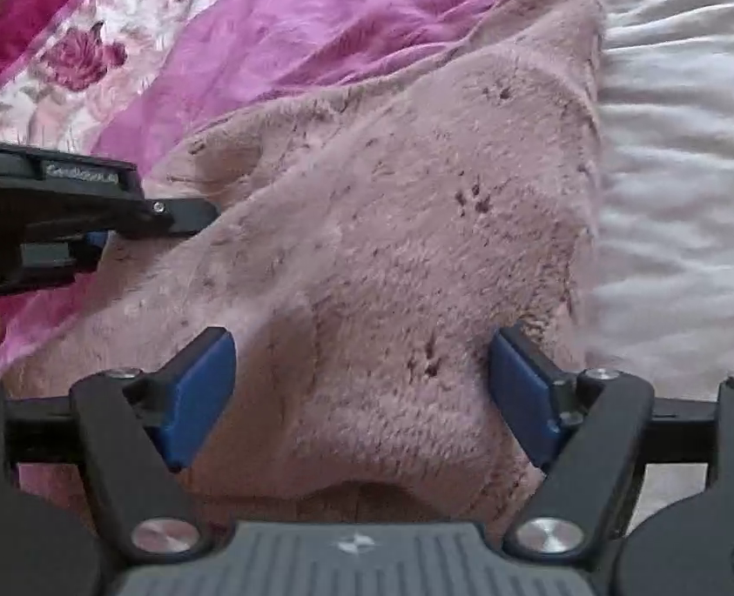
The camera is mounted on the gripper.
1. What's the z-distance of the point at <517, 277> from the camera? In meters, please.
0.167 m
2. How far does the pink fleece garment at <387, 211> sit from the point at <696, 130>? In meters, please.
0.124 m
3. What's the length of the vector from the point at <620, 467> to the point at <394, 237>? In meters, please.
0.112 m
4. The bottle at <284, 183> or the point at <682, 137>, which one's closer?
no bottle in view
